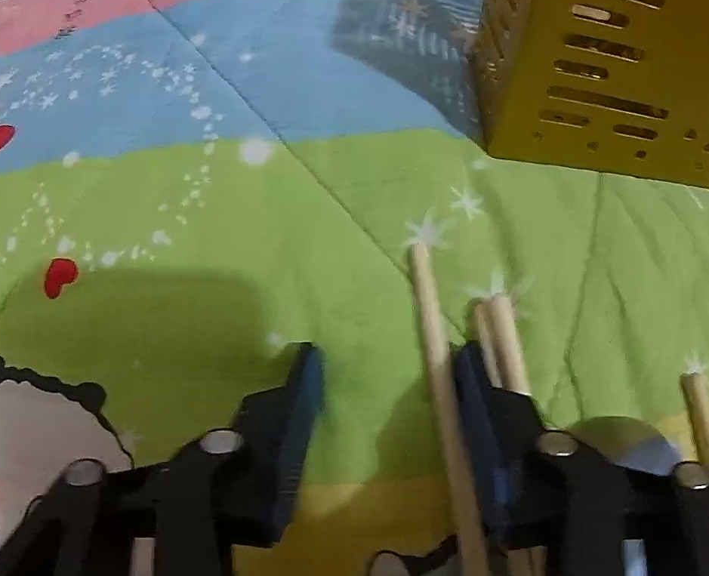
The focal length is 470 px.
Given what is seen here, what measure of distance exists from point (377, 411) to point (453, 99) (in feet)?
0.407

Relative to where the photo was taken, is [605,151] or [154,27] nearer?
[605,151]

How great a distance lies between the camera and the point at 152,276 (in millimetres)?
136

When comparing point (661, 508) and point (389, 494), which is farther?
point (389, 494)

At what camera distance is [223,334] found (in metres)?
0.128

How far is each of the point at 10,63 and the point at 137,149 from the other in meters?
0.151

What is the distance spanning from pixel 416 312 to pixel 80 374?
10.2 centimetres

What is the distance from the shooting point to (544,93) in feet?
0.446

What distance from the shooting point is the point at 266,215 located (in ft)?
0.478

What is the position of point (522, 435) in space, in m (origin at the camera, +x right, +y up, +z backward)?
(0.032, -0.029, -0.083)

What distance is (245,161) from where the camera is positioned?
0.156m

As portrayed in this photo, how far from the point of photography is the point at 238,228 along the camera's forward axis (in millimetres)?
143

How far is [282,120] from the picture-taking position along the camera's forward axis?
16.5cm

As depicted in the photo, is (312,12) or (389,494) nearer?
(389,494)

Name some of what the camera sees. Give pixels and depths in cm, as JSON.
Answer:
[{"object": "cartoon quilt", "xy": [207, 183], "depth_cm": 15.1}]

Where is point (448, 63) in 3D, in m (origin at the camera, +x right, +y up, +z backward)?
(0.040, 0.097, -0.183)

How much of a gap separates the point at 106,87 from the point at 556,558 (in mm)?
228

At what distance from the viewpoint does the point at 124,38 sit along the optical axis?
0.646ft
